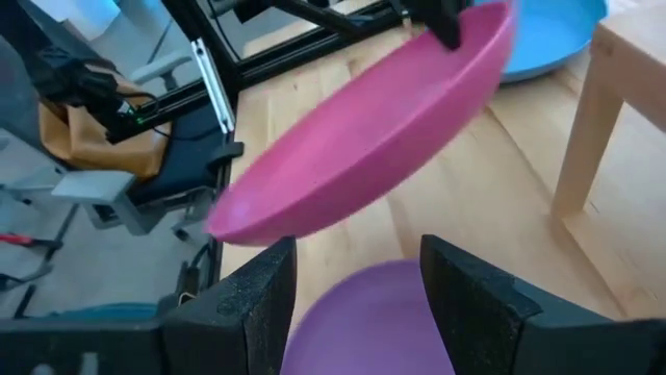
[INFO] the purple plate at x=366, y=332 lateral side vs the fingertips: Right
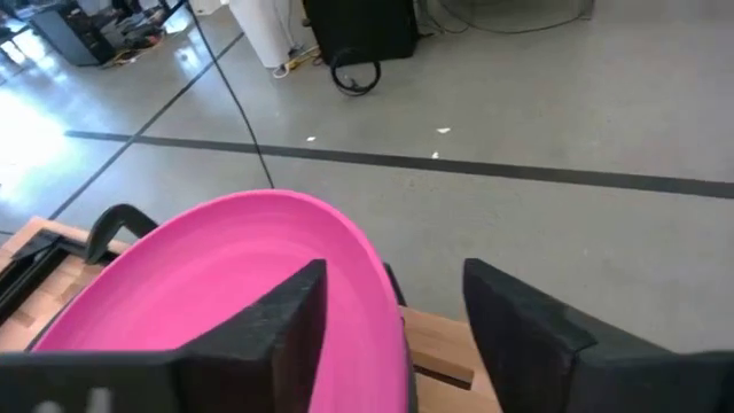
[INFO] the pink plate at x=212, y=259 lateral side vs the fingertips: Left
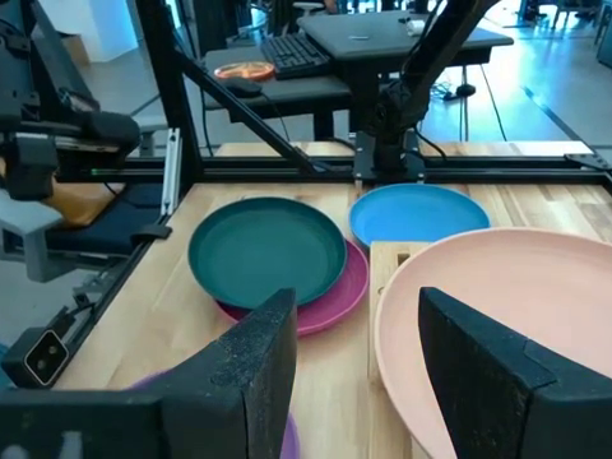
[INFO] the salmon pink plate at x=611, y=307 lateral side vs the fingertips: Right
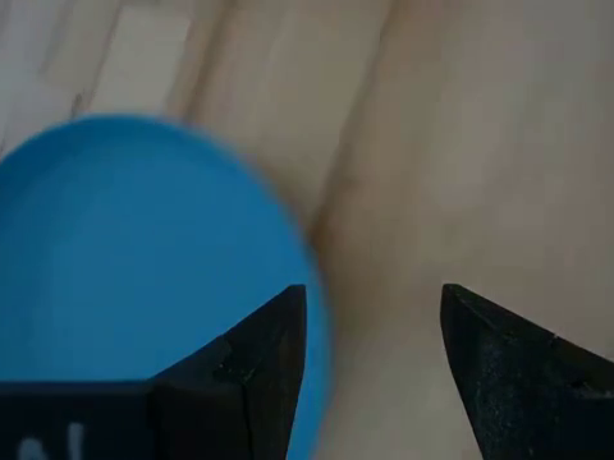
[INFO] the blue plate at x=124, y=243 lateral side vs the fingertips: Left
